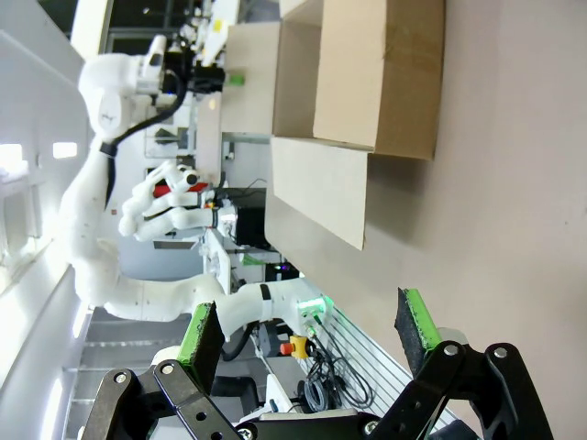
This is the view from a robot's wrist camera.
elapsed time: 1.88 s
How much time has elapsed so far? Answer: 1.88 s
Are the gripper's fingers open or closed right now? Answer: The gripper is open, with a wide gap between its fingers.
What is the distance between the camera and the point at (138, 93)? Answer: Along the camera's viewing axis, the point at (138, 93) is 0.600 metres out.
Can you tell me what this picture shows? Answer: A sideways view from a gripper with green-padded fingers shows an open cardboard box on a plain tabletop, with a white robot arm and lab equipment in the background.
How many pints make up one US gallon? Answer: There are eight pints in one US gallon.
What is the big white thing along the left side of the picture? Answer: A white robot arm
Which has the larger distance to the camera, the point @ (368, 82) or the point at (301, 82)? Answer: Of the pair the point @ (368, 82) and the point at (301, 82), the one farther out is the point at (301, 82).
